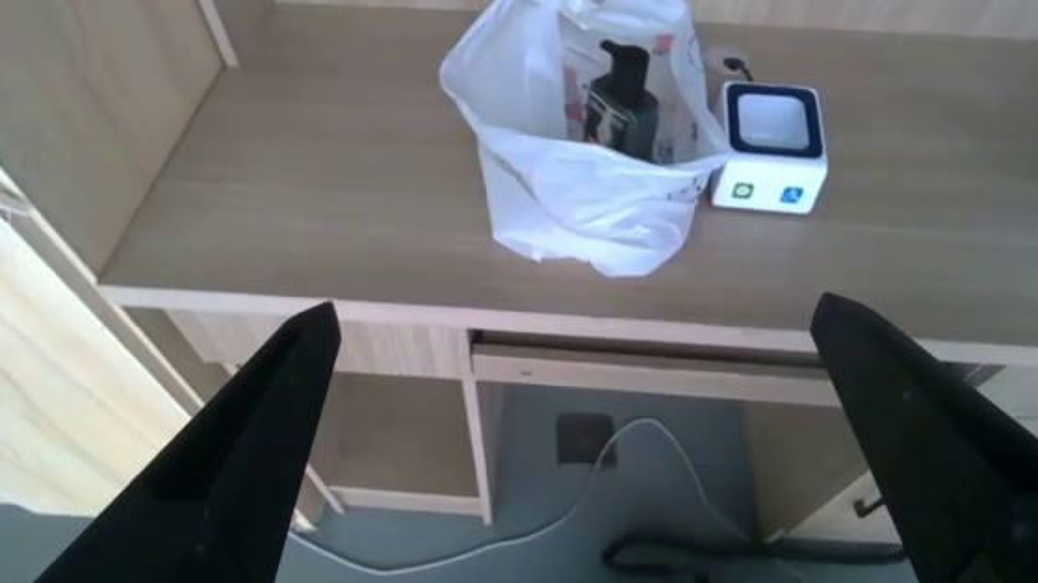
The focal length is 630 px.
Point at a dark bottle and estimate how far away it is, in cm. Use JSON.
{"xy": [621, 104], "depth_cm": 51.0}
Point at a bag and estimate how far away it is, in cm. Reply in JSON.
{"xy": [593, 205], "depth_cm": 48.0}
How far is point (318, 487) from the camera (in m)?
1.006
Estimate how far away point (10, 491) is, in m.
0.956
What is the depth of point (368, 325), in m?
0.559
